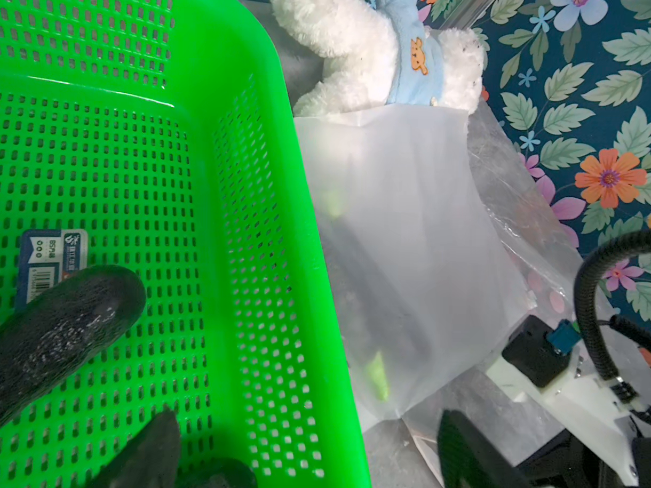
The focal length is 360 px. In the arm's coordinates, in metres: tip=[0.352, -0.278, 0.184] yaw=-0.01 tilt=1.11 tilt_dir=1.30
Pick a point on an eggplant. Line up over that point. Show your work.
Eggplant: at (85, 312)
Where the gripper would land: (192, 453)
Gap right in the picture ~ -0.074 m
Gap up in the picture ~ 0.058 m
Picture right, in the arm's axes = (cos(yaw), sin(yaw)) = (cos(-0.01), sin(-0.01)) = (1.000, -0.010)
Picture up, in the arm's axes = (-sin(yaw), cos(yaw)) = (0.010, 1.000)
Move = gap right * picture right + gap up * picture up = -0.074 * (1.000, -0.010) + 0.058 * (0.010, 1.000) = (-0.073, 0.059) m
Target = tip + move = (0.352, -0.278) + (-0.073, 0.059) = (0.279, -0.219) m
Length of the move = sqrt((-0.073)**2 + 0.059**2) = 0.094 m
Lined up to begin with (within 0.02 m)? 0.094 >= 0.02, so no
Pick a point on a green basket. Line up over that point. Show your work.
Green basket: at (53, 85)
Where the gripper would land: (192, 453)
Gap right in the picture ~ -0.147 m
Gap up in the picture ~ 0.224 m
Picture right, in the arm's axes = (cos(yaw), sin(yaw)) = (cos(-0.01), sin(-0.01)) = (1.000, -0.010)
Picture up, in the arm's axes = (-sin(yaw), cos(yaw)) = (0.010, 1.000)
Move = gap right * picture right + gap up * picture up = -0.147 * (1.000, -0.010) + 0.224 * (0.010, 1.000) = (-0.145, 0.225) m
Target = tip + move = (0.352, -0.278) + (-0.145, 0.225) = (0.207, -0.053) m
Length of the move = sqrt((-0.145)**2 + 0.225**2) = 0.268 m
Lined up to begin with (within 0.02 m)? 0.268 >= 0.02, so no
